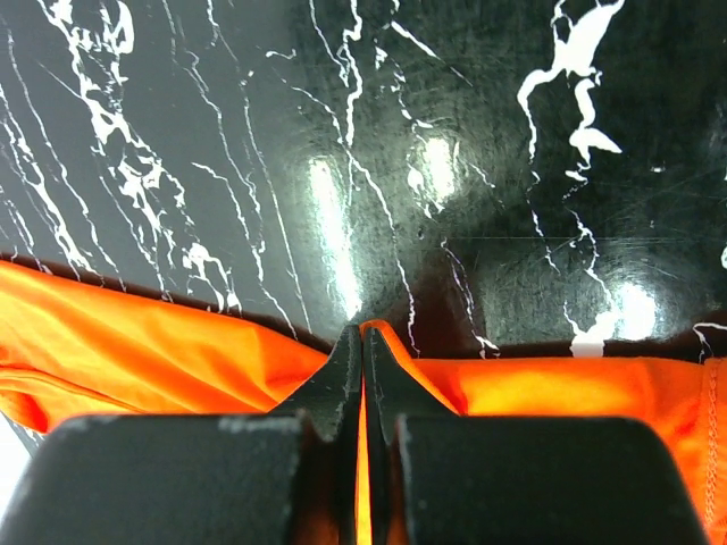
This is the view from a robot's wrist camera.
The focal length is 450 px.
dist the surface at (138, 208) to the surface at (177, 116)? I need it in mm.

around 70 mm

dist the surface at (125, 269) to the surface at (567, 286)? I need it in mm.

around 257 mm

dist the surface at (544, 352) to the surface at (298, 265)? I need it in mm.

around 111 mm

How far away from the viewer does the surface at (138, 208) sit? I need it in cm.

around 24.5 cm

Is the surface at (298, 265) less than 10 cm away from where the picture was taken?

nope

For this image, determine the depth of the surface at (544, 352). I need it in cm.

around 16.5 cm

